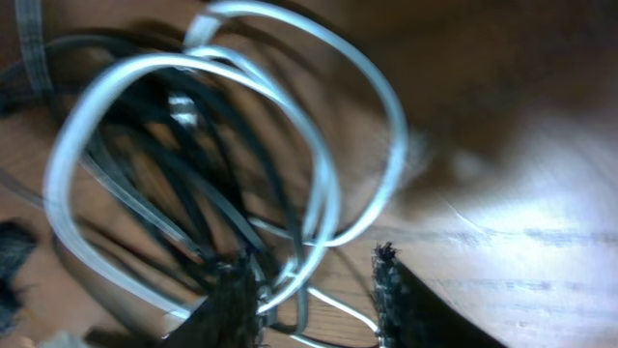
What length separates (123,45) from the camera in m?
0.12

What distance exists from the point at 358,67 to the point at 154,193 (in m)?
0.13

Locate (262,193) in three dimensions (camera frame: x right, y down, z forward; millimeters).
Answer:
(-18, 9, 128)

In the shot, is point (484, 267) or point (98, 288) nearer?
point (484, 267)

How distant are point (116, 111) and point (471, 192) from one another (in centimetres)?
14.2

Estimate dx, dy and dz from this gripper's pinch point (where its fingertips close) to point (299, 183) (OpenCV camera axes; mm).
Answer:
(-2, -31, 23)

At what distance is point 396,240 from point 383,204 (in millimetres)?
16

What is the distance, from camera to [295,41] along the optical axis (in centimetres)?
8.8

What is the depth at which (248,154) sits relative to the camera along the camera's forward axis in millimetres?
119

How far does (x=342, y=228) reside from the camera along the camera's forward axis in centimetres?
12.1

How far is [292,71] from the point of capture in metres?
0.09

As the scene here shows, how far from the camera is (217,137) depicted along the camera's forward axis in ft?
0.39

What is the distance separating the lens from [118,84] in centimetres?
12.3

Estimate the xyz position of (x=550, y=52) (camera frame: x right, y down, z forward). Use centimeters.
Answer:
(5.1, -2.5, 6.5)

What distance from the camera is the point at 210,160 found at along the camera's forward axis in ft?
0.42

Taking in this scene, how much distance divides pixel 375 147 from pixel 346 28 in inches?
1.37

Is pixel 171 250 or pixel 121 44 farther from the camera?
pixel 171 250

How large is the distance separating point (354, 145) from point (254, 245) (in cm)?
7.5

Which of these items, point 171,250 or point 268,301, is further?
point 171,250

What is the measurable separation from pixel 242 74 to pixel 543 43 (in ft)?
0.25

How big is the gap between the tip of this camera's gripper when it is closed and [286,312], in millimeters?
94

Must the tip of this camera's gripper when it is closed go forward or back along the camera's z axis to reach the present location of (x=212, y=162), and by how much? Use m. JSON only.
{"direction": "forward", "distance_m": 0.034}

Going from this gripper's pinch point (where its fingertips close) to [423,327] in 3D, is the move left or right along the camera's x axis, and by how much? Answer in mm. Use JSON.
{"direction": "right", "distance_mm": 22}

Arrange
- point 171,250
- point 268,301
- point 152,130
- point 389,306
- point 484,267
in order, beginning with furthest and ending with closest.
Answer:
point 171,250
point 268,301
point 152,130
point 484,267
point 389,306

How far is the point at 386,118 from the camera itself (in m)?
0.09

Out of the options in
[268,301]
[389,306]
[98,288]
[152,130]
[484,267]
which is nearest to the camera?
[389,306]

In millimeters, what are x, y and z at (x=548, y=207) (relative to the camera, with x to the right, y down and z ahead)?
(64, 9, 82)
